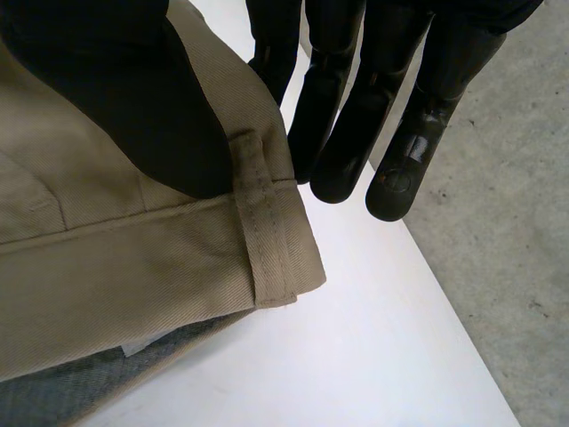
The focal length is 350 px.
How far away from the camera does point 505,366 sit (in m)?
0.53

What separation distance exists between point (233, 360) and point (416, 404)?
221 mm

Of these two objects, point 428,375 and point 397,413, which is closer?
point 397,413

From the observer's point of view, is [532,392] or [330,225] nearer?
[330,225]

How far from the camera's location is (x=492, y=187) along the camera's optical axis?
522mm

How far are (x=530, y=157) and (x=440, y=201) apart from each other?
0.14m

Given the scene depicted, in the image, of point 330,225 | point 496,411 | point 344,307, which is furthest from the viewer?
point 496,411

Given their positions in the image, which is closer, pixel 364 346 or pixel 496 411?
pixel 364 346

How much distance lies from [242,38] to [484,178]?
409mm

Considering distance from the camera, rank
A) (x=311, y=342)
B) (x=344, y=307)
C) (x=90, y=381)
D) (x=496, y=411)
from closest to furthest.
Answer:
(x=90, y=381), (x=311, y=342), (x=344, y=307), (x=496, y=411)

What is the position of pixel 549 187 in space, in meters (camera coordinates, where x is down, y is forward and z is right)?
(-0.033, 0.482, 0.373)

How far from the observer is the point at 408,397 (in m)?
0.33

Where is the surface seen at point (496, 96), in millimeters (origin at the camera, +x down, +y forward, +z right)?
(-168, 510, 316)

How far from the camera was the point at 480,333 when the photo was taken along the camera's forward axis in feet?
1.79

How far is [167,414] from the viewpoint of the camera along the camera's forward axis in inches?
6.69

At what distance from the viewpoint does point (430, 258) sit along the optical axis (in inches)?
22.83

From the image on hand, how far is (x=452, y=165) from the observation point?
552 millimetres

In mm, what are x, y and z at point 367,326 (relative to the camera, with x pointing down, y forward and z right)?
(112, 339, 83)

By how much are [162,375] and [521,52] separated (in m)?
0.59

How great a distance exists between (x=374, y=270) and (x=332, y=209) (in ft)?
0.29

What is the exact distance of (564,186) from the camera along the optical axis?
0.47 metres

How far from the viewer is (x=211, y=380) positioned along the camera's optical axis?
0.639ft
